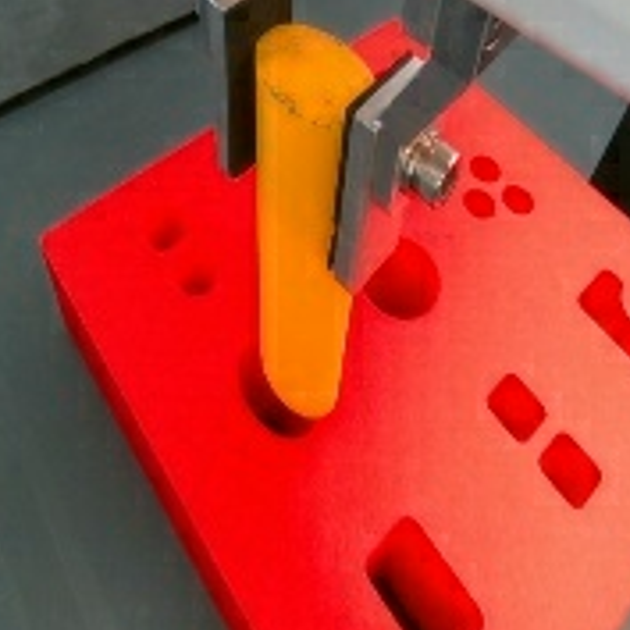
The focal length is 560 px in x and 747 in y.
Give me the depth of pixel (532, 425). Tell me briefly. It's 23.0 centimetres away.
What is the distance between the camera and pixel (1, 624)? Tell me briefly. Maybe 20.9 centimetres.
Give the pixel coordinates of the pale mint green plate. I can't answer that: there isn't a pale mint green plate in the photo.
Okay, pixel (272, 58) versus the red block at (250, 549): which one's closer to the camera? Tell me briefly. Pixel (272, 58) is closest.
